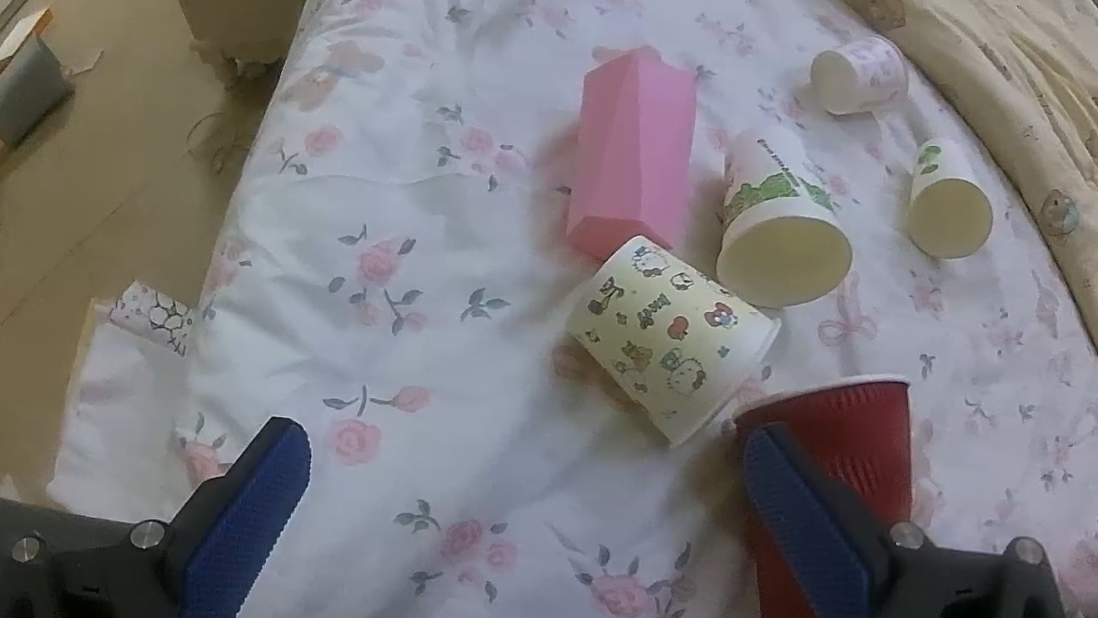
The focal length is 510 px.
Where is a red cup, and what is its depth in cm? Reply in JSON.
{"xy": [868, 449], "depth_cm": 15.5}
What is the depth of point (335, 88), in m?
0.268
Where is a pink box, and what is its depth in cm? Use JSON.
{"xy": [632, 159], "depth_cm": 23.0}
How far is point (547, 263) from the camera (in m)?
0.253
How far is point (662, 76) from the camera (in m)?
0.244
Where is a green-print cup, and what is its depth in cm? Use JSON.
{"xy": [778, 222], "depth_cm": 21.3}
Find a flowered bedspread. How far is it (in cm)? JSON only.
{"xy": [440, 259], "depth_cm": 24.5}
